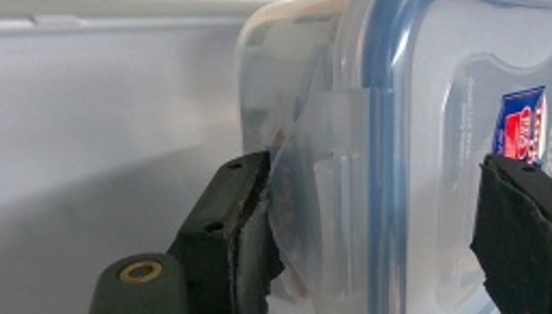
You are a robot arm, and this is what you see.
### Please compare the spot at (82, 44) and the spot at (237, 287) and say which is nearer to the camera.
The spot at (237, 287) is closer to the camera.

### The container at pixel (437, 134): more than 7 cm from the lens or not? (Y/N)
Y

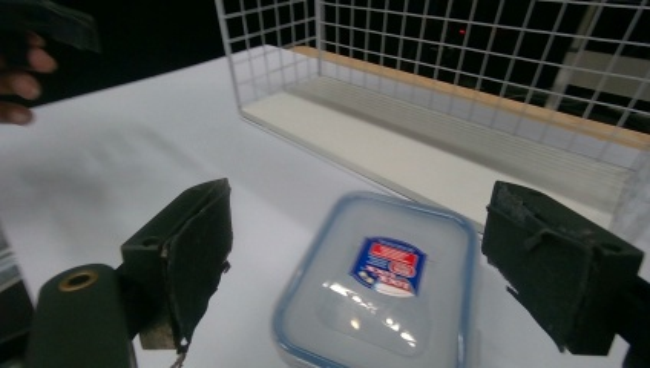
### Please compare the spot at (54, 207) and the container lid at pixel (384, 299) and say which is nearer to the camera.
The container lid at pixel (384, 299) is closer to the camera.

### The spot at (557, 290): more than 3 cm from the lens or not? (Y/N)
Y

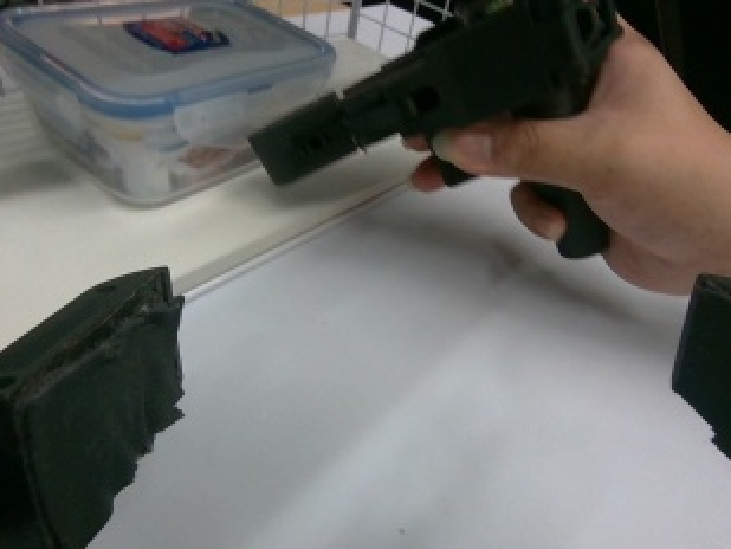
### Please compare the spot at (448, 481) and the spot at (112, 171) and say which is nearer to the camera.
The spot at (448, 481) is closer to the camera.

### The box at pixel (166, 84): more than 50 cm from the lens or not? (Y/N)
N

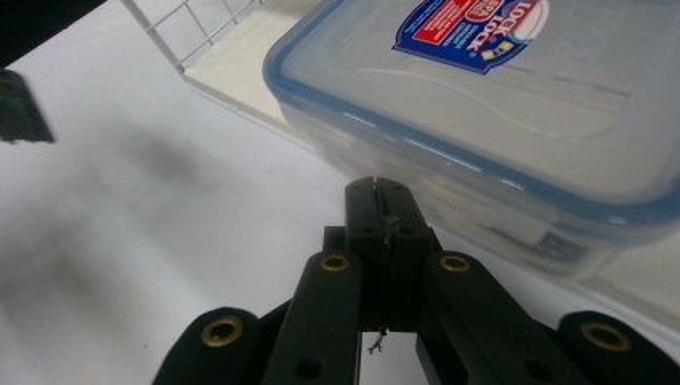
### Please compare the spot at (44, 154) and the spot at (108, 238) and say which is nearer to the camera.
The spot at (108, 238) is closer to the camera.

### The spot at (95, 193): more than 11 cm from the lens or not? (Y/N)
Y

